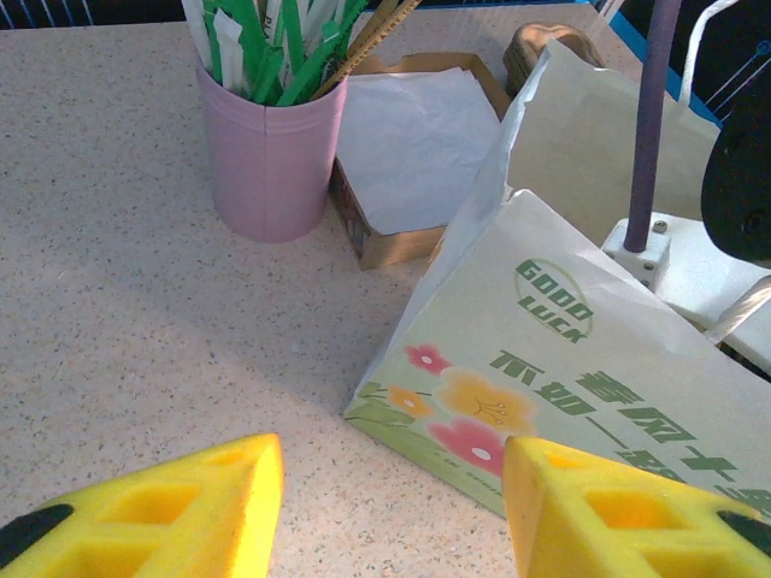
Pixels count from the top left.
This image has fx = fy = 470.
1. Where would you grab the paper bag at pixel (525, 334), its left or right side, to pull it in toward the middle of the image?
left
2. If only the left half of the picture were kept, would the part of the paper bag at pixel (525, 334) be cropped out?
yes
